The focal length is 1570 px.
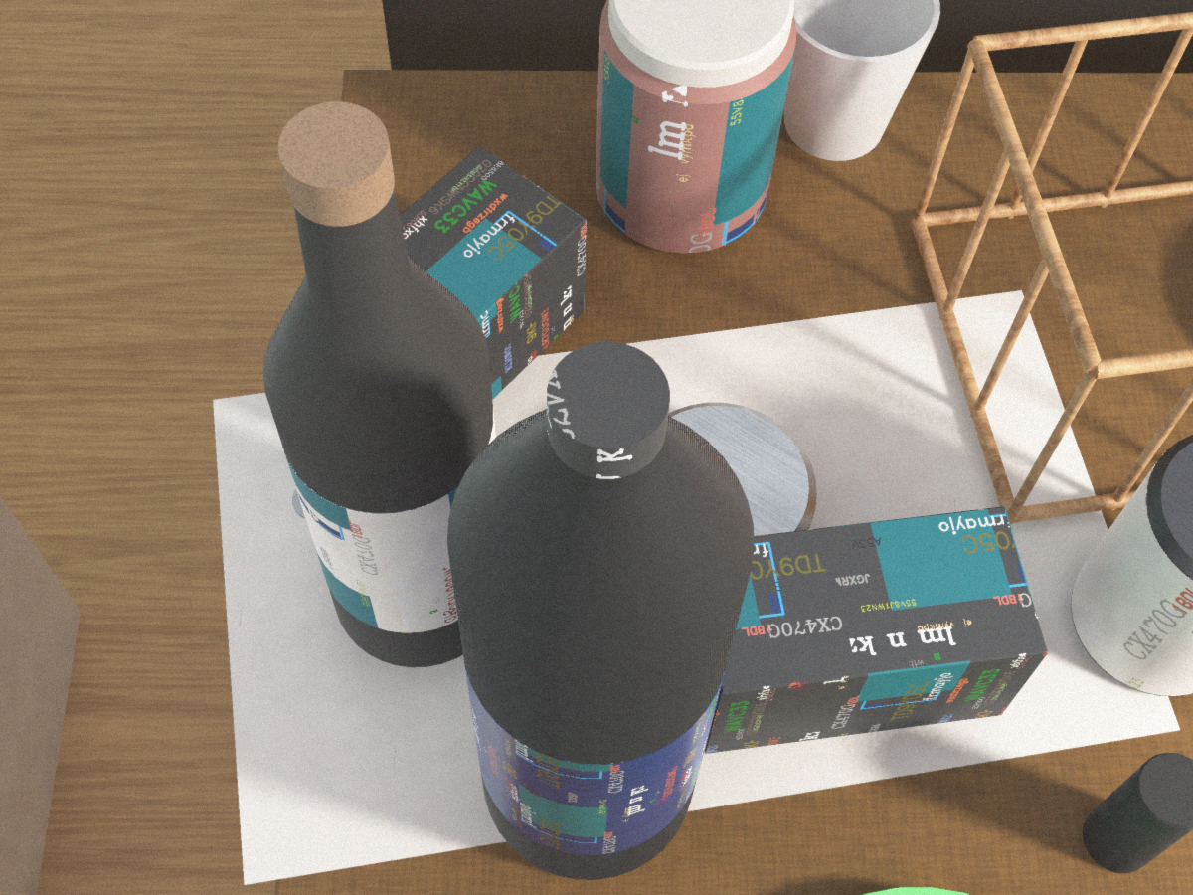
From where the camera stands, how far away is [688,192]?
28.84 inches

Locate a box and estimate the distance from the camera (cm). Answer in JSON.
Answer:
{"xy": [878, 630], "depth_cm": 60.7}

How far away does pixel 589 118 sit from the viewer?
2.698 ft

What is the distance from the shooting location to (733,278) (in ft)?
2.544

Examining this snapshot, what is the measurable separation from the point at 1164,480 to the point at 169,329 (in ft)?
4.146

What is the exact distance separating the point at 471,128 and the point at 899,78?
220 mm

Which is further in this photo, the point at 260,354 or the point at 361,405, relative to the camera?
the point at 260,354

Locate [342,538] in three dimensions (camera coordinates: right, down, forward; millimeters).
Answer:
(-92, 33, 569)

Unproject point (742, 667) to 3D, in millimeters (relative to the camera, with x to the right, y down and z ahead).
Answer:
(56, 84, 598)

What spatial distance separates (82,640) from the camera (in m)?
1.494

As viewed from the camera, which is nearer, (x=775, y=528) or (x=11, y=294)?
(x=775, y=528)

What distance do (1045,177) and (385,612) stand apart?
1.379ft

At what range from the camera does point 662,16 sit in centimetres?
67.6

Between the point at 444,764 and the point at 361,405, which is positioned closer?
the point at 361,405

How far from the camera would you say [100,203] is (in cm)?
174.0

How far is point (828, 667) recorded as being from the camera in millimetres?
599

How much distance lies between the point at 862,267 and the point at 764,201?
5.9 centimetres

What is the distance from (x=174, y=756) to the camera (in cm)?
144.2
